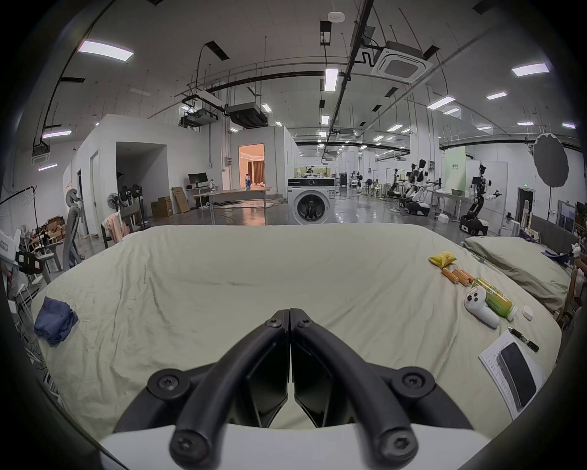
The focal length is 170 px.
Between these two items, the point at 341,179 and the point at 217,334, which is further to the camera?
the point at 341,179

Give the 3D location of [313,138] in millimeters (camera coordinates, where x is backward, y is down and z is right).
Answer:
(-7540, -4665, 970)

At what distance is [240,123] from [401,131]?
7247 mm

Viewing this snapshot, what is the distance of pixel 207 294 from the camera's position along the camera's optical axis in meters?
0.404

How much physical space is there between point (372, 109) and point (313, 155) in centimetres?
410.4

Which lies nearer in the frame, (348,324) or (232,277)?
(348,324)

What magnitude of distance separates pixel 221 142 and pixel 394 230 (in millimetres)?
7067

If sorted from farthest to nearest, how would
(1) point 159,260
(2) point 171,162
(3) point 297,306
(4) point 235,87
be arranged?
(4) point 235,87, (2) point 171,162, (1) point 159,260, (3) point 297,306

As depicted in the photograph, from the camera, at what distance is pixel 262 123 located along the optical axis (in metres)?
5.998

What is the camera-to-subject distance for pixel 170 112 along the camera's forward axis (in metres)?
4.856

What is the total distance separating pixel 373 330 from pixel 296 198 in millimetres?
1964

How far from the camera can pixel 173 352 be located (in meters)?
0.227

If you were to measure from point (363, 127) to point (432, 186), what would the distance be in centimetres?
526.3

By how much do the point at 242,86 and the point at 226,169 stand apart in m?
3.837

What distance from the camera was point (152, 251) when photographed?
62.8 centimetres

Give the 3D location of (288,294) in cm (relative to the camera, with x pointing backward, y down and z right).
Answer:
(-41.6, 14.6, -1.4)

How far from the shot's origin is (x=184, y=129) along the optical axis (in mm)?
4678

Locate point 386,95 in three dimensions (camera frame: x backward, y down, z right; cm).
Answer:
(-562.5, -659.7, 435.1)

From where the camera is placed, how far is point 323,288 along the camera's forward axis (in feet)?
1.436

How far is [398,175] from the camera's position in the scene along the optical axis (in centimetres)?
669.4

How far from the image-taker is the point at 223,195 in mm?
2019

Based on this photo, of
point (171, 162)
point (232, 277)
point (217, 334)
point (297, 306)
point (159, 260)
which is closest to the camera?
point (217, 334)

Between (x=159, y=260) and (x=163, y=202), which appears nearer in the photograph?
(x=159, y=260)
